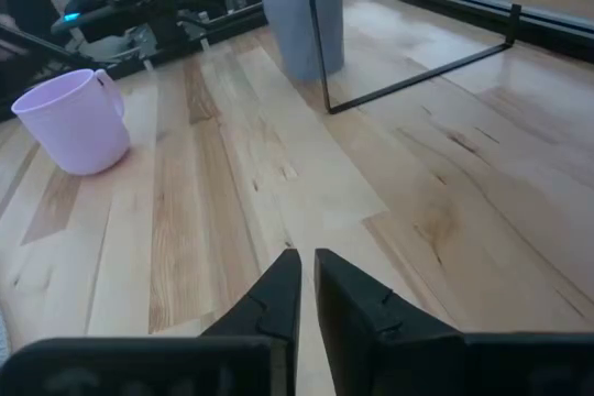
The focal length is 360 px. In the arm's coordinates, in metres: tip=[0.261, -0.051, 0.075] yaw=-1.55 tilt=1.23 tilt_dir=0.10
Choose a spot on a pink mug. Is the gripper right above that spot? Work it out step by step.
Pink mug: at (68, 110)
Going straight down, the gripper lands at: (338, 387)
Offset right in the image ≈ -0.218 m
Offset up in the image ≈ 0.245 m
Image right, in the arm's axes = (cos(yaw), sin(yaw)) = (cos(-1.55), sin(-1.55)) = (0.021, -1.000)
Image up, in the arm's axes = (-sin(yaw), cos(yaw)) = (1.000, 0.021)
Move = offset right × image right + offset up × image up = -0.218 × (0.021, -1.000) + 0.245 × (1.000, 0.021) = (0.240, 0.223) m
Target = tip + move = (0.261, -0.051) + (0.240, 0.223) = (0.501, 0.172) m
Length of the move = √(0.240² + 0.223²) = 0.328 m
Lined up (within 0.02 m)? 0.328 ≥ 0.02, so no
